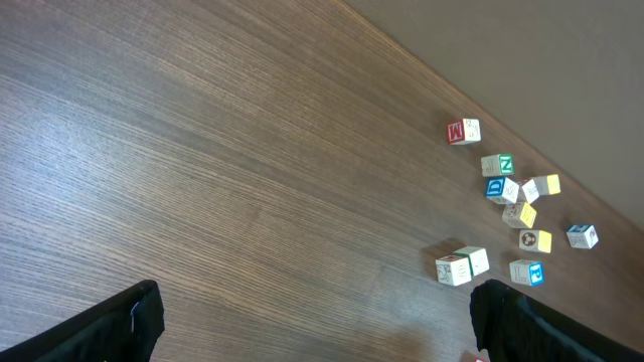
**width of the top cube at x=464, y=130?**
Approx. 4.0cm

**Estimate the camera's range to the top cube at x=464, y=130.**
Approx. 43.9cm

